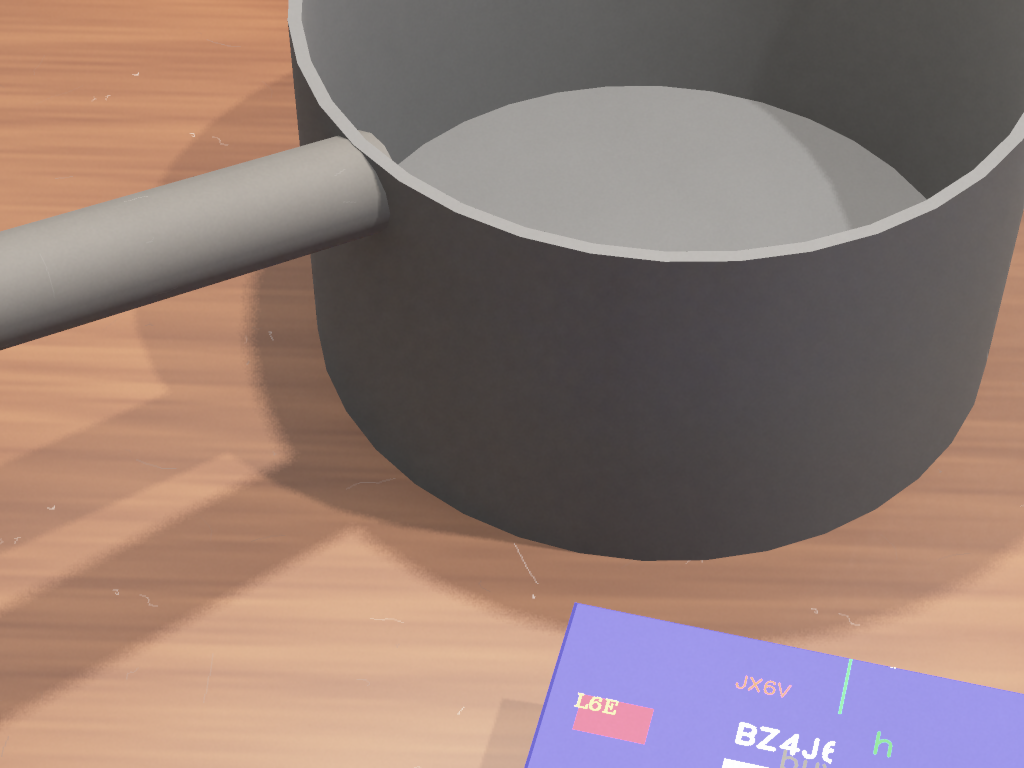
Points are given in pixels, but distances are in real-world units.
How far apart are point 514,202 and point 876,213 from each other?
9.2cm

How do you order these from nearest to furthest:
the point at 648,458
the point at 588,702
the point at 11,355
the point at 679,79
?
the point at 588,702 → the point at 648,458 → the point at 11,355 → the point at 679,79

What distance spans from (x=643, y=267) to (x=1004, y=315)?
0.514 ft

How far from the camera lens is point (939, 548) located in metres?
0.594

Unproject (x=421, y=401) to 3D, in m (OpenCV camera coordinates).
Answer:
(-0.020, 0.004, 0.582)

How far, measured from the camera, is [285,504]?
601mm

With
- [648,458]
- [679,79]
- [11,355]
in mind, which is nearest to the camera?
[648,458]

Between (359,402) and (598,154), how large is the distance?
111 mm

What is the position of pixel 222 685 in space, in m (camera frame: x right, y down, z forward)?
(-0.062, 0.065, 0.565)

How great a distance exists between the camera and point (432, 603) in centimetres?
58.2

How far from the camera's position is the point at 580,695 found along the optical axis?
20.43 inches

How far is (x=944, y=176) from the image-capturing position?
2.157 feet

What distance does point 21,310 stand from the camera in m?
0.498

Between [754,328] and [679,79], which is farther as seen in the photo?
[679,79]

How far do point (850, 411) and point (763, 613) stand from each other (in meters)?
0.050

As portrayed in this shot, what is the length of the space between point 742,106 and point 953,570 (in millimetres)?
160

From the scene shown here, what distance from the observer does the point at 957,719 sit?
1.692 feet

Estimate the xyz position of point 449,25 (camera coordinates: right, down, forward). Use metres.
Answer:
(-0.016, -0.091, 0.663)

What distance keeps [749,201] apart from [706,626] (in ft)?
0.446

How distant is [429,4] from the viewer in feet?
2.145

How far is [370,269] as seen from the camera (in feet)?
1.861

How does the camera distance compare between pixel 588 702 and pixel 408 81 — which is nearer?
pixel 588 702
